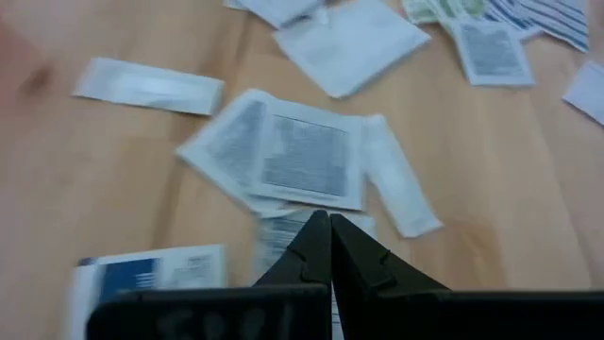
Q: Measure the straight-line distance from the white paper packet @ [118, 81] to the plain narrow oblong packet @ [389, 169].
A: Just about 5.2 in.
Q: What depth does the camera see the plain narrow oblong packet @ [389, 169] at?
A: 5.6 in.
Q: How long would the plain narrow oblong packet @ [389, 169] be if I held it up to a ruler?
A: It measures roughly 2.4 in.
Q: Compute the real length of the white paper packet @ [118, 81].
A: 2.5 in.
Q: What depth does the camera see the white paper packet @ [118, 81] at?
A: Looks like 5.5 in.
